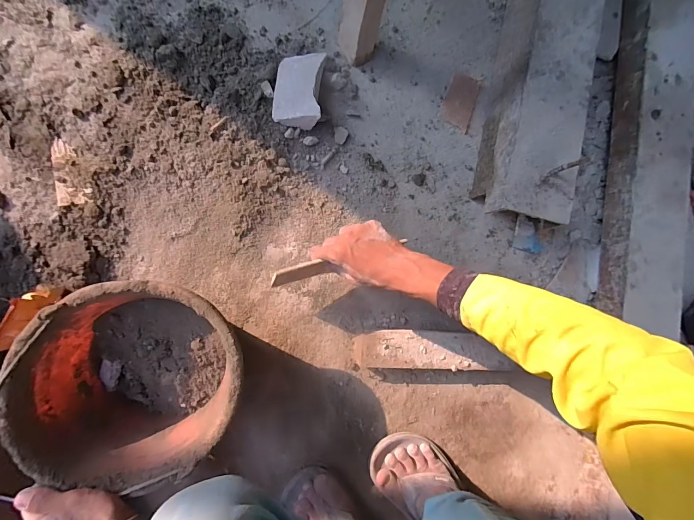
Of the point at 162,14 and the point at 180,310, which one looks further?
the point at 162,14

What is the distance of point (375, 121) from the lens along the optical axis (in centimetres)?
61.9

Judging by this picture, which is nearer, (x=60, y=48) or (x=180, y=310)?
(x=180, y=310)

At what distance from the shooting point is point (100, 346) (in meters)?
0.472

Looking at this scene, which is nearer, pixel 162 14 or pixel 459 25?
pixel 162 14

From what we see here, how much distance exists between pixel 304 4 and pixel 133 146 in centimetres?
39.5

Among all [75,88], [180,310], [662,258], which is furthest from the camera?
[662,258]

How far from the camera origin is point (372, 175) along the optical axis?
0.612 m

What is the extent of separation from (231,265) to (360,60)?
16.94 inches

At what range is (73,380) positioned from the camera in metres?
0.448

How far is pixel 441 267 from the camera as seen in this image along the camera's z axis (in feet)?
1.319

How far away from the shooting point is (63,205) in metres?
0.518

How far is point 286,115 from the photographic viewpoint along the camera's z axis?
0.546 metres

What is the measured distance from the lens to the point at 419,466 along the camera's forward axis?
0.584m

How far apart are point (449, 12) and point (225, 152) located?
512 millimetres

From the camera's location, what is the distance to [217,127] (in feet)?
1.806

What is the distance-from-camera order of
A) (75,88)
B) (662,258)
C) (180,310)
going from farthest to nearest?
(662,258) → (75,88) → (180,310)

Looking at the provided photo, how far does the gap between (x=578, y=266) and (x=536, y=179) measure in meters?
0.232

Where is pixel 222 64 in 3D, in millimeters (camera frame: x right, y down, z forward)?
(-213, -337, 571)

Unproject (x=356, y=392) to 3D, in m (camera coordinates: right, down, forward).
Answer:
(0.016, 0.226, 0.594)

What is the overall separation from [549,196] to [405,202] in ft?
0.759

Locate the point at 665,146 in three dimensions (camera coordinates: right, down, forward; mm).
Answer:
(565, -203, 605)

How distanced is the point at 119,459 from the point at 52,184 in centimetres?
41.6
